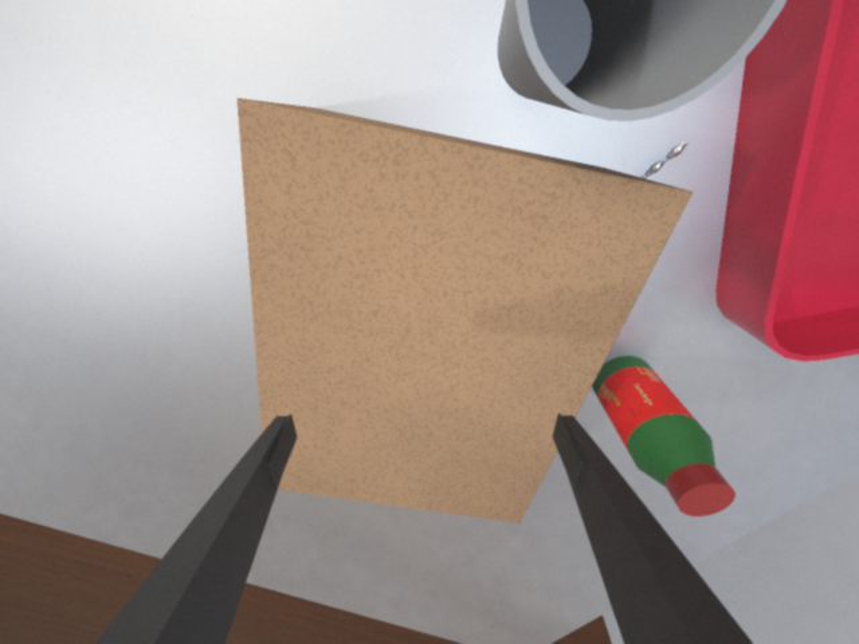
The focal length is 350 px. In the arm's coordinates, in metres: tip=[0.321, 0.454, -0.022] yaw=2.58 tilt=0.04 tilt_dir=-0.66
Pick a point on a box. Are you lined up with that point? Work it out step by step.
Box: at (432, 302)
Spot straight below the gripper: (430, 326)
Gap right in the image: about 0.001 m
Gap up in the image: about 0.014 m
Image right, in the arm's axes = (cos(yaw), sin(yaw)) = (cos(2.58), sin(2.58)) = (-0.846, 0.533)
Image up, in the arm's axes = (-sin(yaw), cos(yaw)) = (-0.533, -0.846)
Move = gap right * image right + gap up * image up = 0.001 * (-0.846, 0.533) + 0.014 * (-0.533, -0.846) = (-0.008, -0.011) m
Target = tip + move = (0.321, 0.454) + (-0.008, -0.011) = (0.313, 0.443) m
Length of the move = sqrt((-0.008)^2 + (-0.011)^2) = 0.014 m
Lined up (within 0.02 m)? 0.014 < 0.02, so yes
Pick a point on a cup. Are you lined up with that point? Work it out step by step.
Cup: at (626, 51)
Spot straight below the gripper: (430, 326)
Gap right in the image: about 0.082 m
Gap up in the image: about 0.113 m
Image right, in the arm's axes = (cos(yaw), sin(yaw)) = (cos(2.58), sin(2.58)) = (-0.846, 0.533)
Image up, in the arm's axes = (-sin(yaw), cos(yaw)) = (-0.533, -0.846)
Move = gap right * image right + gap up * image up = 0.082 * (-0.846, 0.533) + 0.113 * (-0.533, -0.846) = (-0.130, -0.052) m
Target = tip + move = (0.321, 0.454) + (-0.130, -0.052) = (0.191, 0.402) m
Length of the move = sqrt((-0.130)^2 + (-0.052)^2) = 0.140 m
Lined up (within 0.02 m)? 0.140 >= 0.02, so no
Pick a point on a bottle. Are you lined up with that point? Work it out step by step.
Bottle: at (662, 436)
Spot straight below the gripper: (430, 326)
Gap right in the image: about 0.143 m
Gap up in the image: about -0.083 m
Image right, in the arm's axes = (cos(yaw), sin(yaw)) = (cos(2.58), sin(2.58)) = (-0.846, 0.533)
Image up, in the arm's axes = (-sin(yaw), cos(yaw)) = (-0.533, -0.846)
Move = gap right * image right + gap up * image up = 0.143 * (-0.846, 0.533) + (-0.083) * (-0.533, -0.846) = (-0.077, 0.146) m
Target = tip + move = (0.321, 0.454) + (-0.077, 0.146) = (0.244, 0.600) m
Length of the move = sqrt((-0.077)^2 + 0.146^2) = 0.165 m
Lined up (within 0.02 m)? 0.165 >= 0.02, so no
